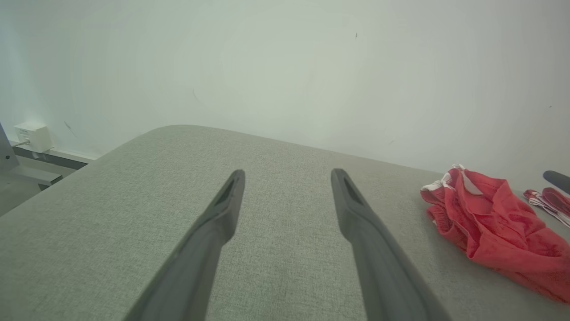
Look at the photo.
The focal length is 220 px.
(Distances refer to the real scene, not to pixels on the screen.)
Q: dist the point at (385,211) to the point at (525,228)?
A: Best guess: 15.5 centimeters.
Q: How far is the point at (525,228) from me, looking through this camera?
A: The depth is 23.5 centimeters.
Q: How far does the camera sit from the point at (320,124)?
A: The camera is 62.6 centimeters from the point at (320,124).
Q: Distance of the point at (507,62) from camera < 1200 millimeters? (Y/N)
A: Y
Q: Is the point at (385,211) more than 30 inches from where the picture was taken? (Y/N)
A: N
